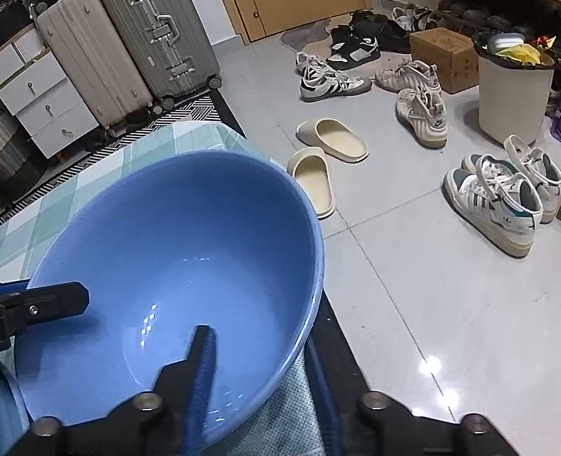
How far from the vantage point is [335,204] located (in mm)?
852

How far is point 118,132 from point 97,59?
395mm

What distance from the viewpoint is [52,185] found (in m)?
1.426

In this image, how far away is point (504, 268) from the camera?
61.9 cm

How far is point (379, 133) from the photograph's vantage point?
3.256 feet

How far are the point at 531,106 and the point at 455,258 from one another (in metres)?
0.500

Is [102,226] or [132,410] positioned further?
[102,226]

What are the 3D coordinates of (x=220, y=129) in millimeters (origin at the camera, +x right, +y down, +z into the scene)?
(-66, -111, 372)

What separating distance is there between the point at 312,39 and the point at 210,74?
602mm

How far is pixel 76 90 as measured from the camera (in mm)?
1305

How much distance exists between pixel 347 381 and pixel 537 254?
0.768 metres

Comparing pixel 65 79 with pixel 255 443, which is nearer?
pixel 255 443

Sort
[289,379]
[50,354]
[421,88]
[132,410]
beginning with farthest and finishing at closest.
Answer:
1. [421,88]
2. [289,379]
3. [50,354]
4. [132,410]

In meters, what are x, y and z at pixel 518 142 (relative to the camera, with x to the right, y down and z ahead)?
(0.558, -0.207, 0.646)

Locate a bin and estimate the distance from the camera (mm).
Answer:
(515, 95), 696 mm

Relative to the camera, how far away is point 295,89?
4.283 ft

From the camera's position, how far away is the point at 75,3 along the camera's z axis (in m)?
1.019

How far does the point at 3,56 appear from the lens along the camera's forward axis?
3.308ft
